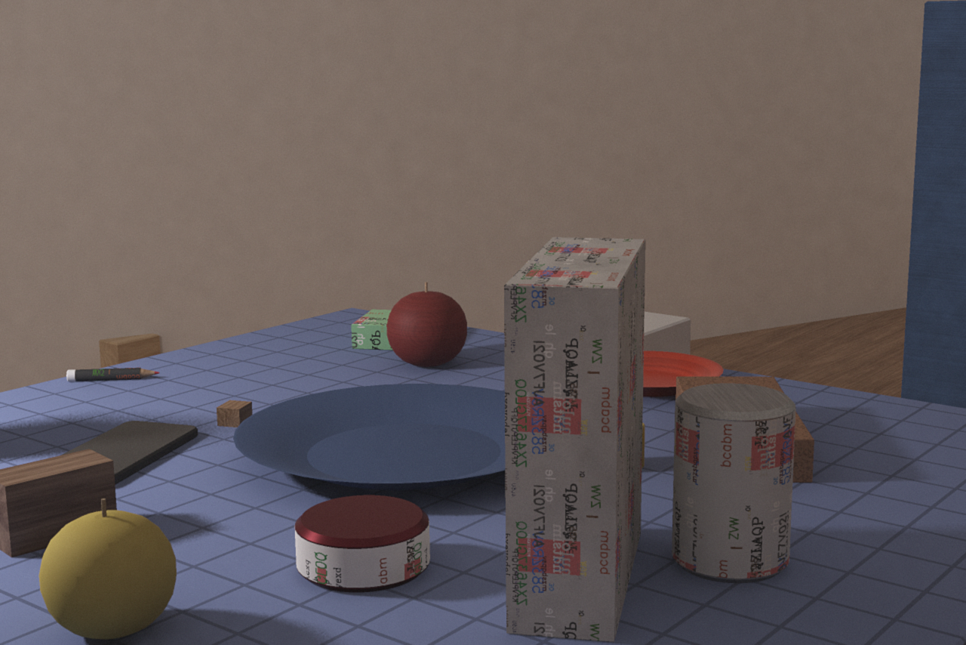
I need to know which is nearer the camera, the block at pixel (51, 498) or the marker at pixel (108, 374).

The block

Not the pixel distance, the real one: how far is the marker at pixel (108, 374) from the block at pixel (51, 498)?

43.6 cm

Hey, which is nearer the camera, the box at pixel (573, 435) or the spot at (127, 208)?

The box at pixel (573, 435)

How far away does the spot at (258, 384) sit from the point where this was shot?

129.1 cm

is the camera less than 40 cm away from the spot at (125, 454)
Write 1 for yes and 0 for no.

0

